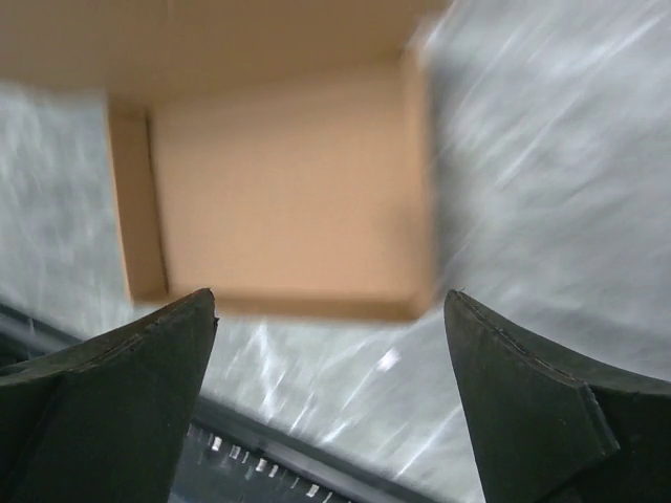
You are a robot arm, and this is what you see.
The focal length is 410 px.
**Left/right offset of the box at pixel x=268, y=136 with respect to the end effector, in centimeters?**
Left by 4.2 centimeters

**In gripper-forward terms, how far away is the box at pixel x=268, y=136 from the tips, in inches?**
Approximately 5.4 inches

